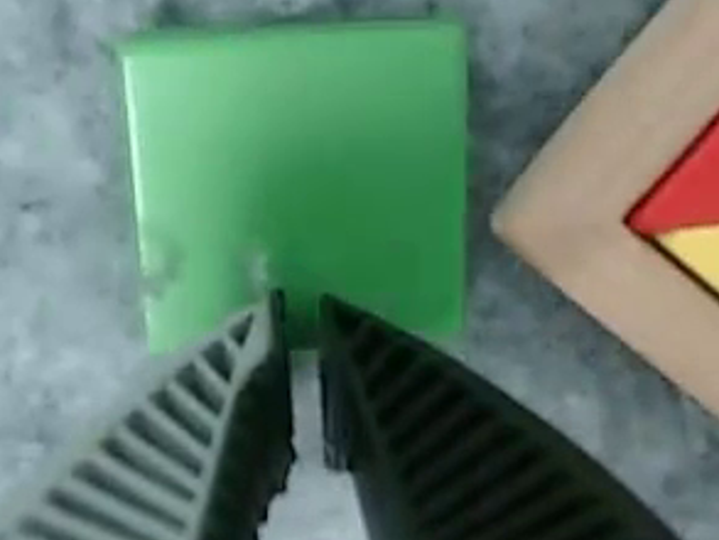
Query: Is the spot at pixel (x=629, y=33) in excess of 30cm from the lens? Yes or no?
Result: no
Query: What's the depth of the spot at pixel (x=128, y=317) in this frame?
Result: 13cm
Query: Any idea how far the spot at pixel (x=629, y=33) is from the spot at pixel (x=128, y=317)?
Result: 7cm
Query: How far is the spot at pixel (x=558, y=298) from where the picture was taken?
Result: 13cm
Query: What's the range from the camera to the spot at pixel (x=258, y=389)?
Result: 11cm
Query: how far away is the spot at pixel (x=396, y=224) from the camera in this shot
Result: 12cm
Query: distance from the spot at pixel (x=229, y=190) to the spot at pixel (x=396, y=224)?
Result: 2cm
